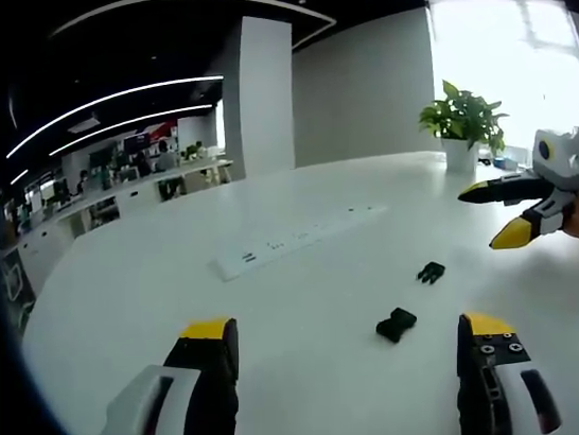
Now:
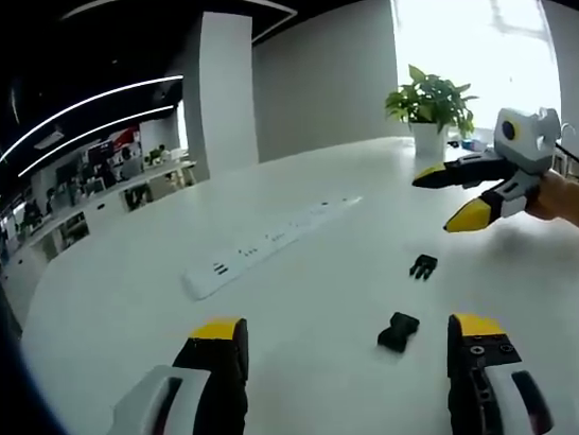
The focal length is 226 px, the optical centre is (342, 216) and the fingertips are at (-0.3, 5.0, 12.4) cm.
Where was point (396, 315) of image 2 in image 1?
[397, 310]
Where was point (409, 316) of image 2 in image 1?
[410, 313]
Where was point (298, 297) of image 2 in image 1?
[314, 288]
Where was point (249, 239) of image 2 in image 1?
[277, 235]
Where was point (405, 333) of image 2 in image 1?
[403, 327]
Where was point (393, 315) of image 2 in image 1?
[395, 310]
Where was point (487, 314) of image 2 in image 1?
[499, 316]
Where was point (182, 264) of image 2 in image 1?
[210, 253]
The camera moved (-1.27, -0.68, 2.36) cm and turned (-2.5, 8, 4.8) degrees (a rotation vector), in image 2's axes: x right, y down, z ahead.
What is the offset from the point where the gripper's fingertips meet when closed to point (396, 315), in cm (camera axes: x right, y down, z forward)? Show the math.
In image 1: (397, 310)
Lens distortion: small
With the camera's turn undone = (397, 310) rotated by (2.5, -8, -4.8) degrees = (371, 293)
Disparity in x = 371 - 396 = -25 px
Pixels from centre = 371 - 342 = 29 px
Depth = (focal length * move right - pixels from centre * move ahead) / disparity = (226 * (-1.27) - 29 * 2.36) / (-25) = (-287.02 - 68.44) / (-25) = -355.46 / (-25) = 14.2 cm
Right of the camera: about 3.7 cm
Down from the camera: about 6.9 cm
Offset = (right, down, depth) - fingertips = (3.7, 6.9, 14.2) - (-0.3, 5.0, 12.4) = (4.0, 1.9, 1.8) cm
Between the fingers? no
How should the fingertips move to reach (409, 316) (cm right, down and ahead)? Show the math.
In image 1: (410, 313)
Lens distortion: significant, but it mostly cancels in the depth
With the camera's turn undone = (410, 313) rotated by (2.5, -8, -4.8) degrees = (383, 294)
Disparity in x = 383 - 409 = -26 px
Pixels from centre = 383 - 342 = 41 px
Depth = (focal length * move right - pixels from centre * move ahead) / disparity = (226 * (-1.27) - 41 * 2.36) / (-26) = (-287.02 - 96.76) / (-26) = -383.78 / (-26) = 14.8 cm
Right of the camera: about 4.9 cm
Down from the camera: about 7.3 cm
Offset = (right, down, depth) - fingertips = (4.9, 7.3, 14.8) - (-0.3, 5.0, 12.4) = (5.2, 2.3, 2.4) cm
Between the fingers? no
